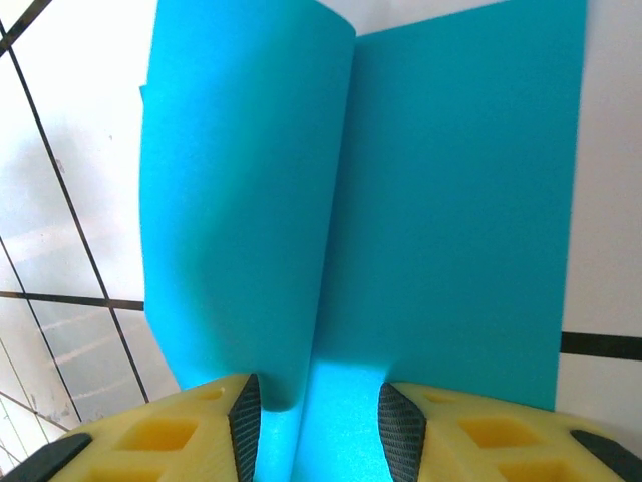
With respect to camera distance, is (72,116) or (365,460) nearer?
(365,460)

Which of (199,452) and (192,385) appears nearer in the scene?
(199,452)

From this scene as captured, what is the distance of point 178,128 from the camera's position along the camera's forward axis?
0.07m

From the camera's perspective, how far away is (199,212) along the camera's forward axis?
0.249ft

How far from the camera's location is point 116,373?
0.17 m

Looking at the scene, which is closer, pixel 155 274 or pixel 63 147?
pixel 155 274

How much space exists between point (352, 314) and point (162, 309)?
4.6 centimetres

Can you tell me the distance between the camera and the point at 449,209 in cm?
6.3

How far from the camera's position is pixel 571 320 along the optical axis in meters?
0.06

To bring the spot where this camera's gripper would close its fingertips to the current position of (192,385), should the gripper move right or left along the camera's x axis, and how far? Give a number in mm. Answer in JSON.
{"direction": "left", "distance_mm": 35}

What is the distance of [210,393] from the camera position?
0.259 feet

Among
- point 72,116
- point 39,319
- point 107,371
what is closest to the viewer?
point 72,116

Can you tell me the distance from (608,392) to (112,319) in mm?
158

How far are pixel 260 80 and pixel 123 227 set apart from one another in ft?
0.28

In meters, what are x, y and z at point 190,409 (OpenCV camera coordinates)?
(-0.024, 0.030, 0.072)

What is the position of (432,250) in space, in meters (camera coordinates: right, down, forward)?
(0.019, 0.001, 0.067)

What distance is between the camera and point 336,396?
0.09 meters

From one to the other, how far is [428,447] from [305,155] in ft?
0.18

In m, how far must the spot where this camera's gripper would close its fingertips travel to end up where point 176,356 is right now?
0.04

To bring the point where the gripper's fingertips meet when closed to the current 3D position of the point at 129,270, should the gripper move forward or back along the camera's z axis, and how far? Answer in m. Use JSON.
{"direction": "forward", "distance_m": 0.040}

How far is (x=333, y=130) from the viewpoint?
0.215 ft

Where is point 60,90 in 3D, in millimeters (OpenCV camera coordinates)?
(-79, -47, 119)

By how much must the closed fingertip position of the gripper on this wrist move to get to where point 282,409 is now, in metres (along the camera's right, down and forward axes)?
(-0.011, 0.005, 0.002)

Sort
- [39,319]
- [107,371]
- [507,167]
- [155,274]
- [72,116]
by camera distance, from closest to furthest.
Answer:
[507,167] < [155,274] < [72,116] < [107,371] < [39,319]

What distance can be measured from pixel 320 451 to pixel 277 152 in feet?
0.26

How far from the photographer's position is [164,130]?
0.230ft

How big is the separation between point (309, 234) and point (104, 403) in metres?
0.18
